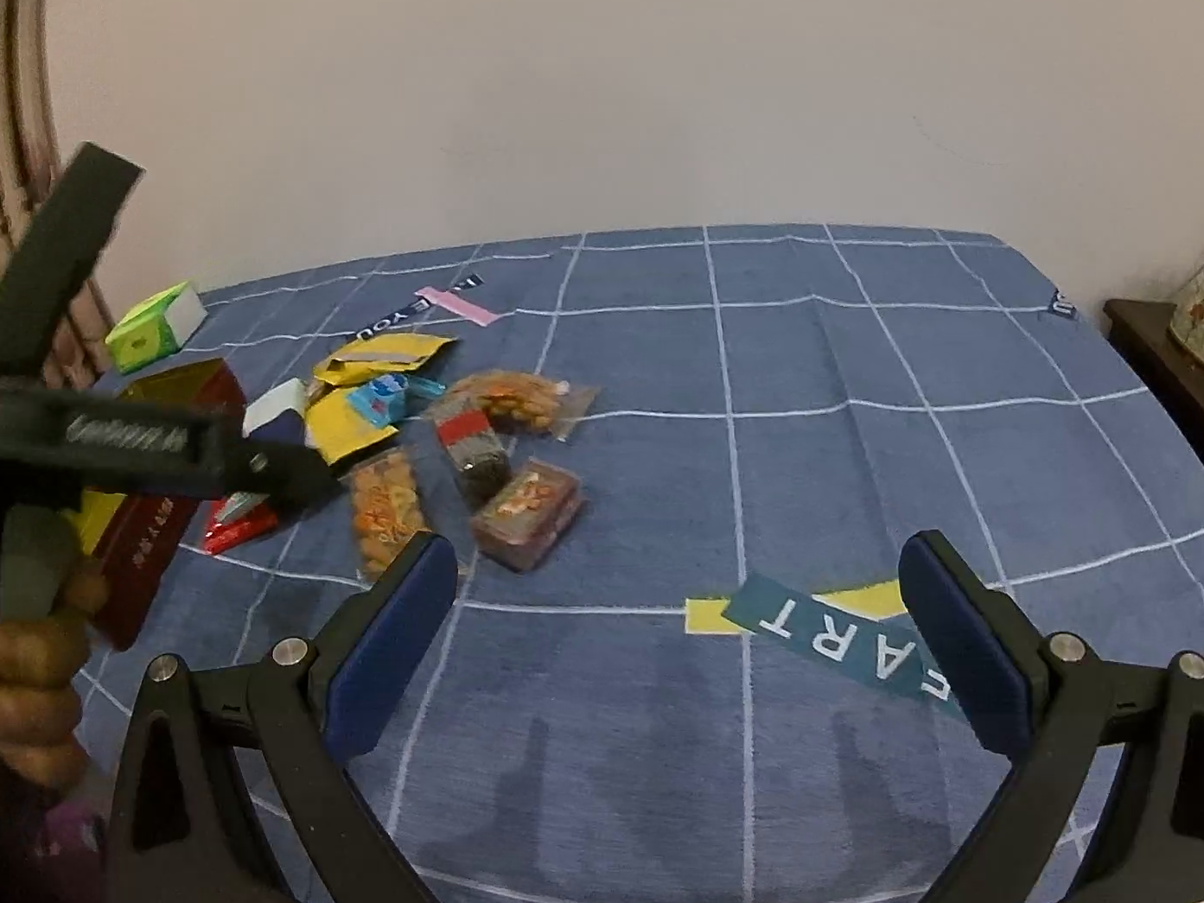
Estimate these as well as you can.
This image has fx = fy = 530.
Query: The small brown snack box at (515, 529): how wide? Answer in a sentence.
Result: Edge to edge, the small brown snack box at (515, 529) spans 3.4 cm.
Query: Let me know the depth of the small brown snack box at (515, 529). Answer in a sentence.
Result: The image puts the small brown snack box at (515, 529) at a depth of 22.2 cm.
